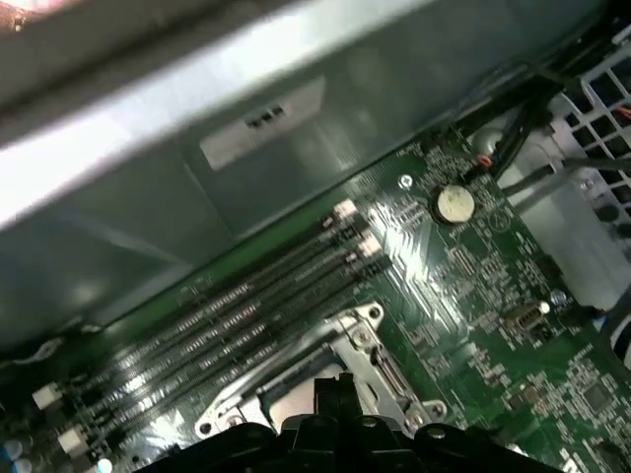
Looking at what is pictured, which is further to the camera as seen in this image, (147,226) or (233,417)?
(233,417)

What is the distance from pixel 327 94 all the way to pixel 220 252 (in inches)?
4.46

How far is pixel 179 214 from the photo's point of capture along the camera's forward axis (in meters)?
0.106

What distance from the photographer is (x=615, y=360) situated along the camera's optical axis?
7.63 inches

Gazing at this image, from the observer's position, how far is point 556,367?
19.9 centimetres

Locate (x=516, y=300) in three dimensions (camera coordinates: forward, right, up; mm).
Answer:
(202, 105, -31)

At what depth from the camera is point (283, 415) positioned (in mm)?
173

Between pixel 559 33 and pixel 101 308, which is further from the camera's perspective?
pixel 559 33

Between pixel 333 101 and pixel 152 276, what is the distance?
0.108 meters

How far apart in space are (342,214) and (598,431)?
0.562 ft

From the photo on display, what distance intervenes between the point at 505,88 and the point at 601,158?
0.218ft

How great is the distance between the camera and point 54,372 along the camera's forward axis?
172 millimetres

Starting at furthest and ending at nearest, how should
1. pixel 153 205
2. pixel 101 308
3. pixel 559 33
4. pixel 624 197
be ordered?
1. pixel 624 197
2. pixel 559 33
3. pixel 101 308
4. pixel 153 205

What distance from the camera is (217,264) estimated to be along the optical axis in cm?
18.7

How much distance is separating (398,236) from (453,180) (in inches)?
1.70

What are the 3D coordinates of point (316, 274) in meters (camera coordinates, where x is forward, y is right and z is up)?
(0.189, 0.002, -0.016)

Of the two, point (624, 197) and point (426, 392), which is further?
point (624, 197)

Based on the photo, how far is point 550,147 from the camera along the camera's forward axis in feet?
0.772

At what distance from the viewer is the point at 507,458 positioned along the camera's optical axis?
93 millimetres

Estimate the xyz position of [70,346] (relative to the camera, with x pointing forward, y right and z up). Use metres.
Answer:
(0.173, -0.109, -0.047)

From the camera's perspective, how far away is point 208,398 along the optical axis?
0.178 m

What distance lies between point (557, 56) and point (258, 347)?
22.8 centimetres

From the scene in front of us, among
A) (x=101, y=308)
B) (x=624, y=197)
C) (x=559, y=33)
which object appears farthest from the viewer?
(x=624, y=197)
